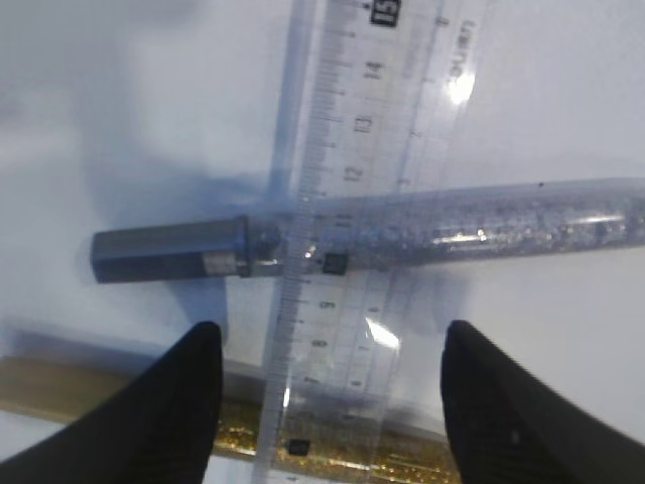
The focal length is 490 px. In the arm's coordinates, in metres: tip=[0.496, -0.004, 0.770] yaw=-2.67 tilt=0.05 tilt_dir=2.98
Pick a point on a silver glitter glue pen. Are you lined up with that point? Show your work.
Silver glitter glue pen: at (433, 235)
Going straight down, the gripper lands at: (331, 346)
Gap right in the picture ≈ 0.022 m
Gap up in the picture ≈ 0.032 m
Picture right, in the arm's axes = (cos(yaw), sin(yaw)) = (cos(-2.67), sin(-2.67)) = (-0.891, -0.454)
Picture up, in the arm's axes = (-sin(yaw), cos(yaw)) = (0.454, -0.891)
Move = gap right × picture right + gap up × picture up = 0.022 × (-0.891, -0.454) + 0.032 × (0.454, -0.891) = (-0.005, -0.039) m
New position = tip + move = (0.496, -0.004) + (-0.005, -0.039) = (0.491, -0.043) m
Length of the move = √((-0.005)² + (-0.039)²) = 0.039 m
Lined up (within 0.02 m)? 0.039 ≥ 0.02, so no
